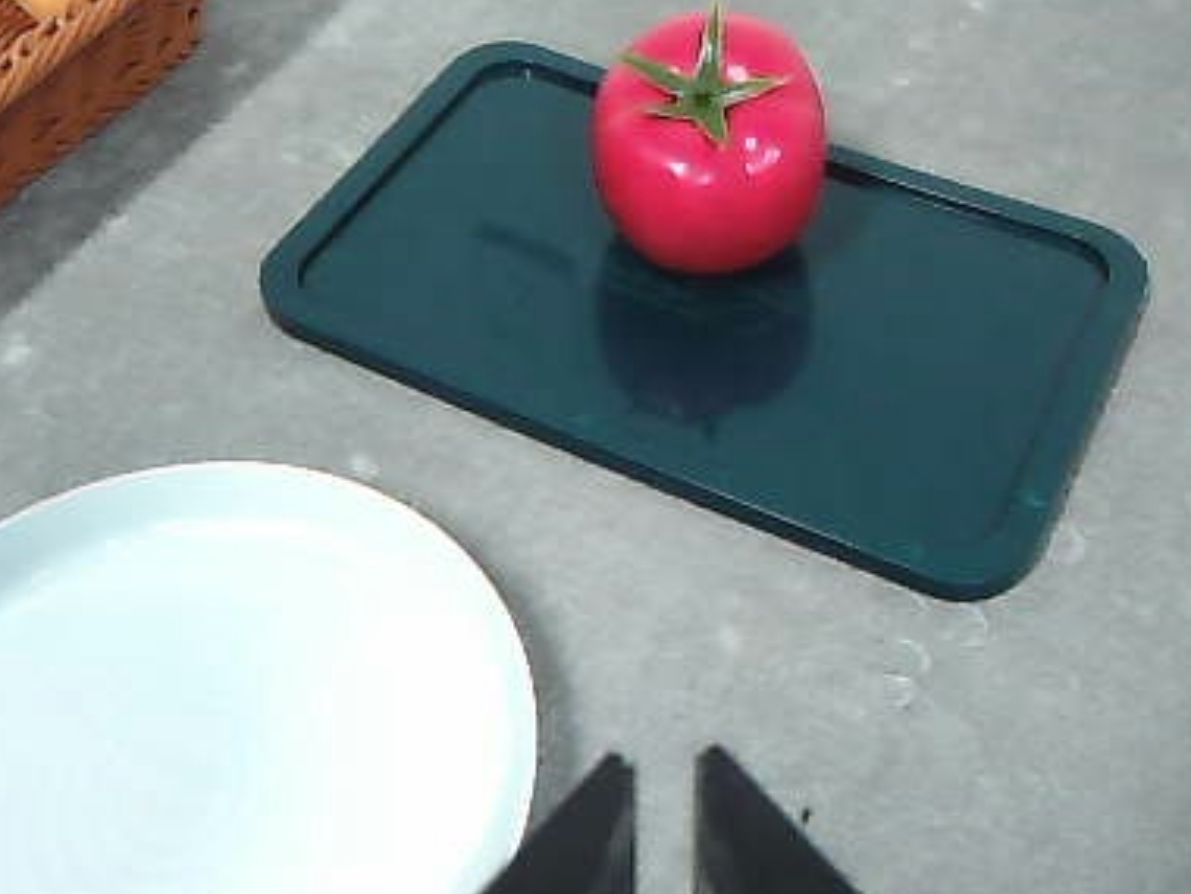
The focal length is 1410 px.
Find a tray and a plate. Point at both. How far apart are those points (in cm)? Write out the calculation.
Tray: at (948, 384), depth ≈ 44.9 cm
Plate: at (148, 795), depth ≈ 36.0 cm
Gap across the image ≈ 24.7 cm
Depth gap = 44.9 - 36.0 = 8.9 cm
Straight-line distance = sqrt(gap across the image^2 + depth gap^2) = sqrt(24.7^2 + 8.9^2) = 26.3 cm
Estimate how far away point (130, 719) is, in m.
0.373
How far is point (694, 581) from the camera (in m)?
0.408
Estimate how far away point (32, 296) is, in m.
0.475
